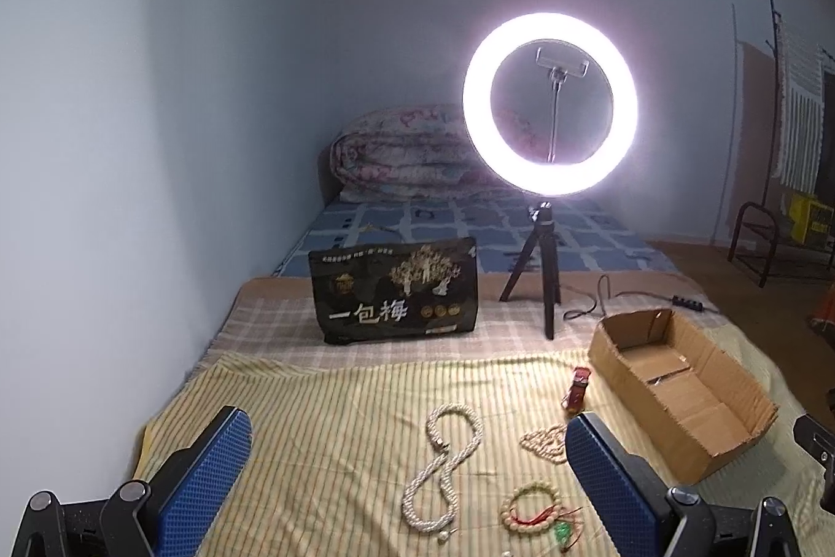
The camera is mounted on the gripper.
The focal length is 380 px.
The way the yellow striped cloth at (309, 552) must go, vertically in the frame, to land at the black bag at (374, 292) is up.
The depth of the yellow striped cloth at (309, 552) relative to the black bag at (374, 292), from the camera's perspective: closer.
